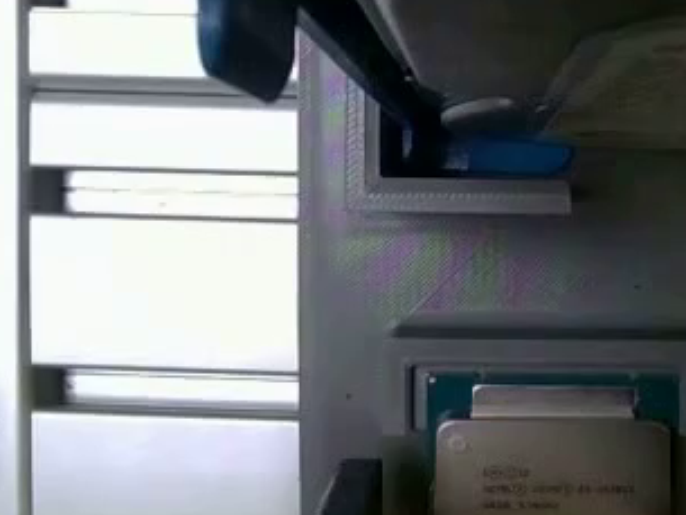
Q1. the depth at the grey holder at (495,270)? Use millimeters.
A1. 161 mm.

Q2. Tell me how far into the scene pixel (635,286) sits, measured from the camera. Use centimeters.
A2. 15.8 cm.

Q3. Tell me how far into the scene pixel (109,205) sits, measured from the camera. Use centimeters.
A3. 18.2 cm.

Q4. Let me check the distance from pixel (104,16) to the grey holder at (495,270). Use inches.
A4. 3.5 in.

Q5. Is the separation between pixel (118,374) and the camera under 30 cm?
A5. Yes.

